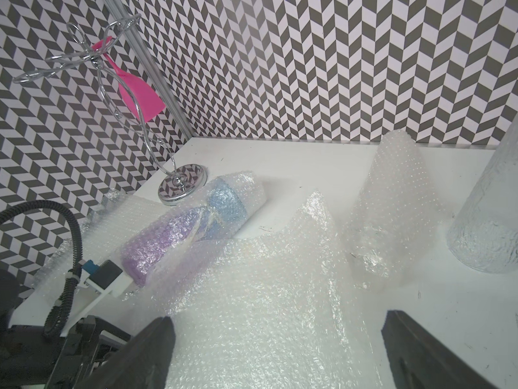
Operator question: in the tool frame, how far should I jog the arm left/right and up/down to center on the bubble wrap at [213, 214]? left 8.2 centimetres, then down 11.4 centimetres
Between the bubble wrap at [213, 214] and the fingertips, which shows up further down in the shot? the fingertips
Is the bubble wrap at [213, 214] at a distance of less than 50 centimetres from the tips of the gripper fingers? yes
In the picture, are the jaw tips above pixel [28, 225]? no
